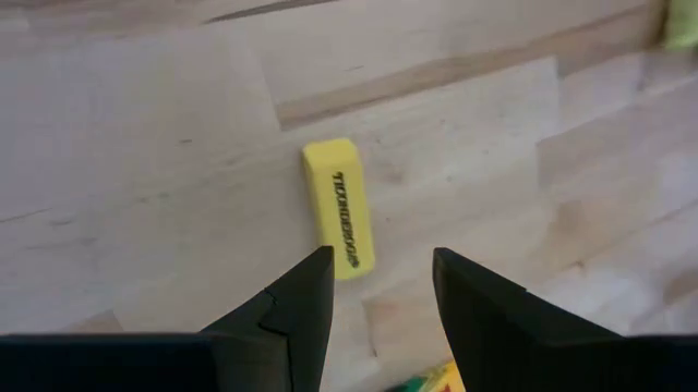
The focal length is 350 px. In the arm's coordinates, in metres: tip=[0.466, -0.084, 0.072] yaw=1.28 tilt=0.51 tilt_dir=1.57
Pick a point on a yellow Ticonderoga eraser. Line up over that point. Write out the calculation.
Yellow Ticonderoga eraser: pixel (333, 163)
Spot straight below the gripper: (320, 223)
Error right in the picture ~ 0.004 m
Error up in the picture ~ 0.026 m
Picture right, in the arm's axes = (cos(yaw), sin(yaw)) = (cos(1.28), sin(1.28)) = (0.287, 0.958)
Picture up, in the arm's axes = (-sin(yaw), cos(yaw)) = (-0.958, 0.287)
Move = error right * picture right + error up * picture up = 0.004 * (0.287, 0.958) + 0.026 * (-0.958, 0.287) = (-0.024, 0.011) m
Target = tip + move = (0.466, -0.084) + (-0.024, 0.011) = (0.442, -0.073) m
Length of the move = sqrt((-0.024)**2 + 0.011**2) = 0.026 m
Lined up before the move (within 0.02 m)? 0.026 >= 0.02, so no
